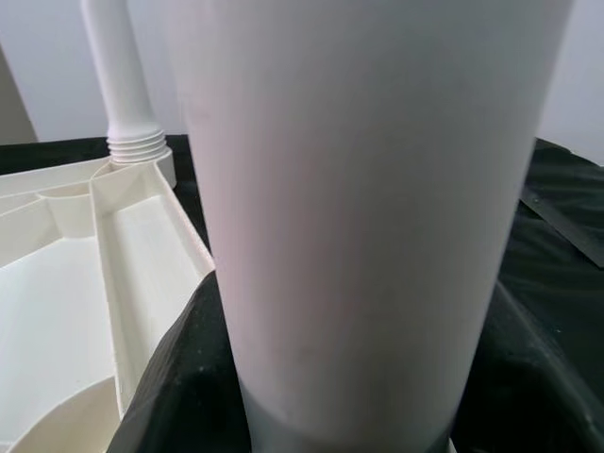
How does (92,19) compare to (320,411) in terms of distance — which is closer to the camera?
(320,411)

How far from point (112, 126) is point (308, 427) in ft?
1.379

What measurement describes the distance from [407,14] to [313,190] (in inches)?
0.88

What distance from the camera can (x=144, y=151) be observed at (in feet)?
1.298

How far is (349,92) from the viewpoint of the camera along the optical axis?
43mm

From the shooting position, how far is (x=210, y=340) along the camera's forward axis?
59 mm

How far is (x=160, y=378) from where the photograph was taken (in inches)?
2.16

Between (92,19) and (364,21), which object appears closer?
(364,21)

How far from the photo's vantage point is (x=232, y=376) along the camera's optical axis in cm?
5.8

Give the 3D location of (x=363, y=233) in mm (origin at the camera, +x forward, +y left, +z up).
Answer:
(50, -8, -2)

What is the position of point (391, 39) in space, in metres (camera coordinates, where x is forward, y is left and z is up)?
(0.041, -0.010, 0.020)

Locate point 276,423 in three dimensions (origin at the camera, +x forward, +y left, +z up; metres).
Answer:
(0.058, 0.004, -0.030)

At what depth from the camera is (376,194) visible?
4.8 cm

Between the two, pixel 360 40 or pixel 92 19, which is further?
pixel 92 19

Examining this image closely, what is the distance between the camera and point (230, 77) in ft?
0.151

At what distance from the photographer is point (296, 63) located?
43 mm

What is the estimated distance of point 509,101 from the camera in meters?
0.047

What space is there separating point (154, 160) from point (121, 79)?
0.089 m
